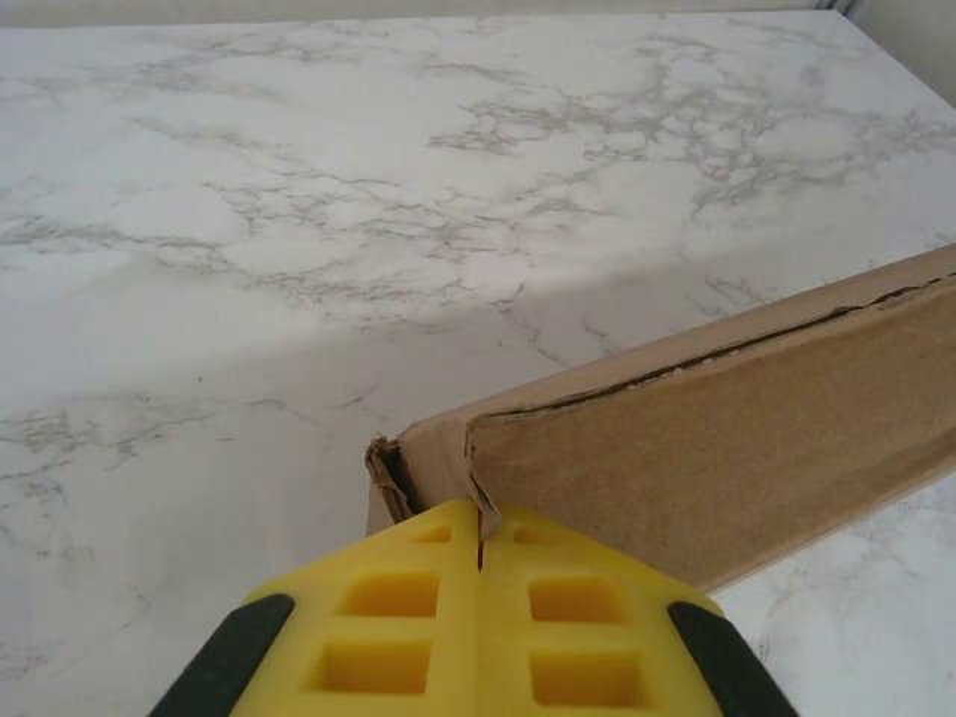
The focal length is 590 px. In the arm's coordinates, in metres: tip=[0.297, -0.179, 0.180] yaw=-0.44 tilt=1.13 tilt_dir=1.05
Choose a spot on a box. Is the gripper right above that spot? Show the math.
Box: pixel (717, 432)
Spot straight below the gripper: (407, 666)
Error right in the image ~ 0.050 m
Error up in the image ~ 0.027 m
Image right, in the arm's axes = (cos(yaw), sin(yaw)) = (cos(-0.44), sin(-0.44)) = (0.905, -0.426)
Image up, in the arm's axes = (-sin(yaw), cos(yaw)) = (0.426, 0.905)
Move = error right * image right + error up * image up = 0.050 * (0.905, -0.426) + 0.027 * (0.426, 0.905) = (0.057, 0.003) m
Target = tip + move = (0.297, -0.179) + (0.057, 0.003) = (0.354, -0.176) m
Length of the move = sqrt(0.057**2 + 0.003**2) = 0.057 m
Lined up (within 0.02 m)? 0.057 >= 0.02, so no
